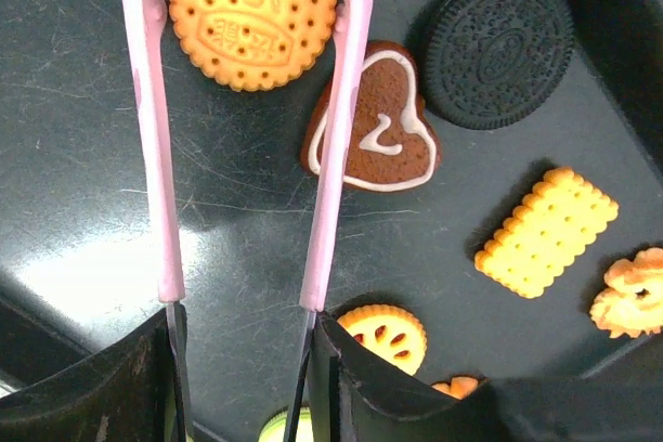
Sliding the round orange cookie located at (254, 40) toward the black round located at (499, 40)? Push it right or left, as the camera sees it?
right
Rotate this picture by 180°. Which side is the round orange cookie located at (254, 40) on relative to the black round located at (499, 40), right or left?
right
